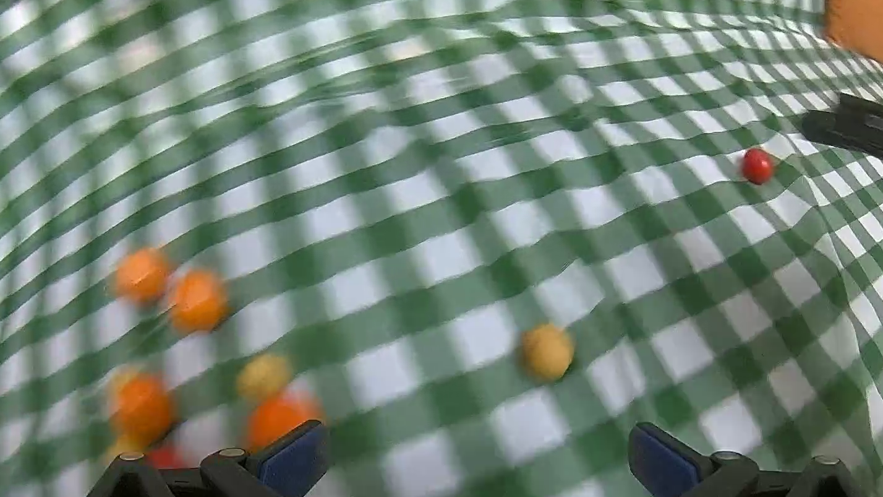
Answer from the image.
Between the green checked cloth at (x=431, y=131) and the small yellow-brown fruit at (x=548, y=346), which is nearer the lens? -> the small yellow-brown fruit
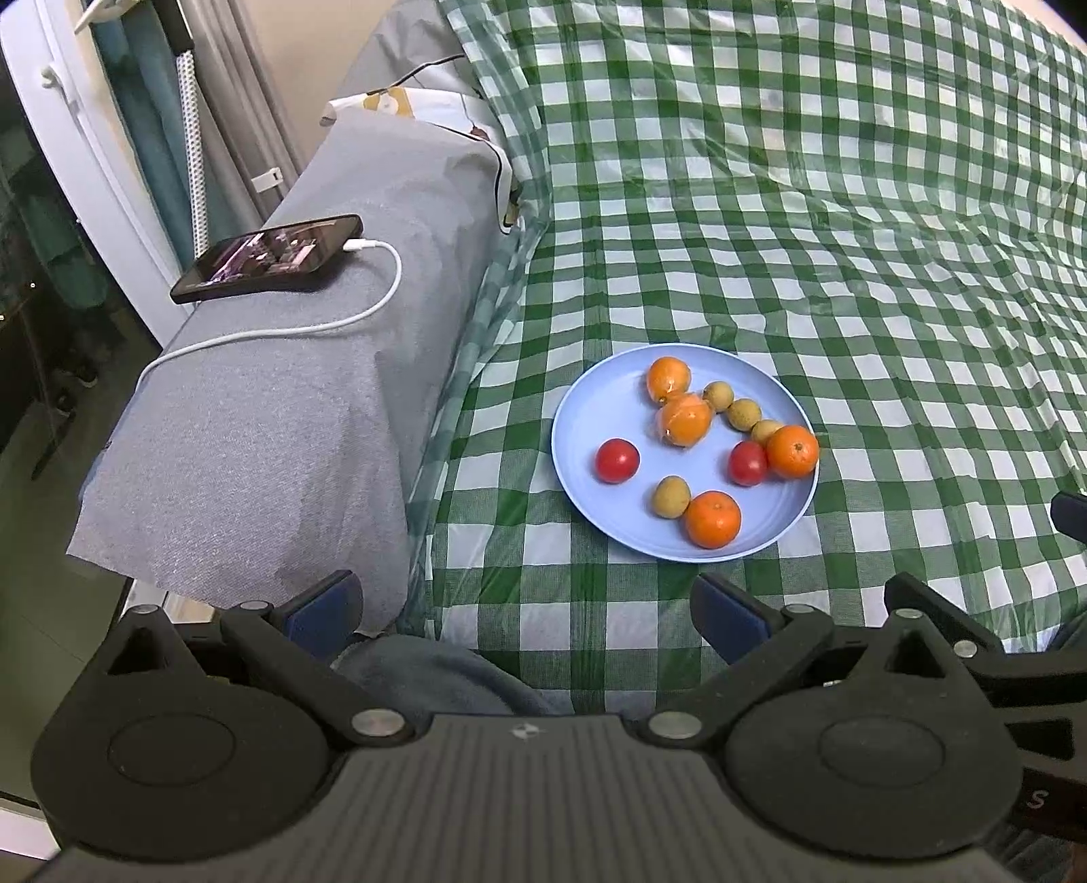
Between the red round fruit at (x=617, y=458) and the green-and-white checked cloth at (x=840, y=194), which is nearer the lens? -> the red round fruit
